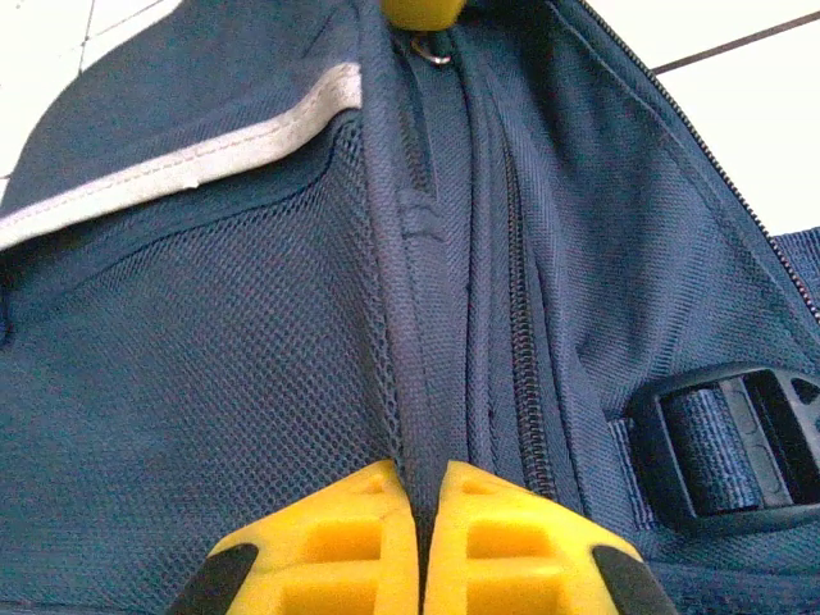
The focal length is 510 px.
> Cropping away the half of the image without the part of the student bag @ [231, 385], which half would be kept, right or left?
left
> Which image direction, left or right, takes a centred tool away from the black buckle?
left
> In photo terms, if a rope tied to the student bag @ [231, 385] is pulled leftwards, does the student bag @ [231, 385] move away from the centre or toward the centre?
away from the centre
